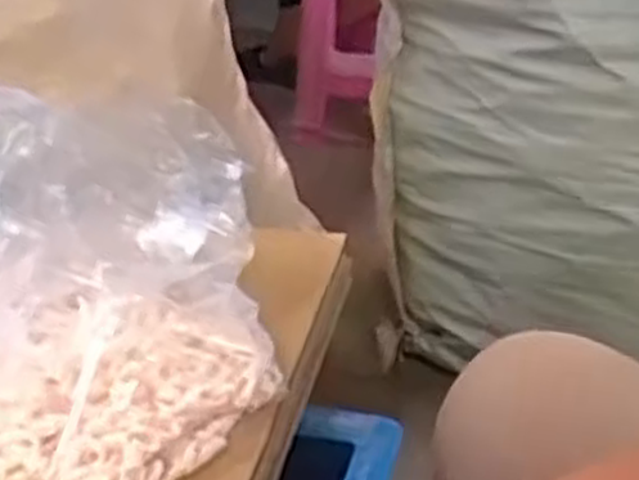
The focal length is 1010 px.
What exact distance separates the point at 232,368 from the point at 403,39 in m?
0.585

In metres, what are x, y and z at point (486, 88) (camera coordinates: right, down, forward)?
(0.155, -0.141, 0.927)

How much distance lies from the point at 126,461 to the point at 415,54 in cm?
64.1

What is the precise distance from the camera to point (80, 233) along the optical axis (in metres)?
0.531

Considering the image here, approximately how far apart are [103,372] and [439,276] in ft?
2.087

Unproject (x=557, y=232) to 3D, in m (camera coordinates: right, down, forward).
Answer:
(0.223, -0.007, 0.935)

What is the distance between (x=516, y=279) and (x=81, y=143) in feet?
1.871

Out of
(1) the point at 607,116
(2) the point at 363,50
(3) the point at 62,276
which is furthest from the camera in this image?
(2) the point at 363,50

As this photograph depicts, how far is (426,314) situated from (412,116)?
0.771 ft

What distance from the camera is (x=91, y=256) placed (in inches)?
20.89

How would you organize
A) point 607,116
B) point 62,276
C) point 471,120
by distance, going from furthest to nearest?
point 471,120 > point 607,116 > point 62,276

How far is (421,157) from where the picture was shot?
1031 millimetres

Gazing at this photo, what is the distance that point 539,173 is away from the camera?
919 mm

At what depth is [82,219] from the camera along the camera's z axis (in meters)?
0.532

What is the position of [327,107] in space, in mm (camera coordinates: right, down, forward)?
(15, -234, 1799)

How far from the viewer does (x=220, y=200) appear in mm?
556

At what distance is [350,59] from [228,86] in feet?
2.060

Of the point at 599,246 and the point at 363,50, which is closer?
the point at 599,246

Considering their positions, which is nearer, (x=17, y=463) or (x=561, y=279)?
(x=17, y=463)

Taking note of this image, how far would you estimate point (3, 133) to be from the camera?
1.552ft

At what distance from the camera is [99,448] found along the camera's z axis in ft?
1.465

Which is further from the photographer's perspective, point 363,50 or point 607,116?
point 363,50

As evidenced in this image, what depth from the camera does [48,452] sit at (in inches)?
17.61
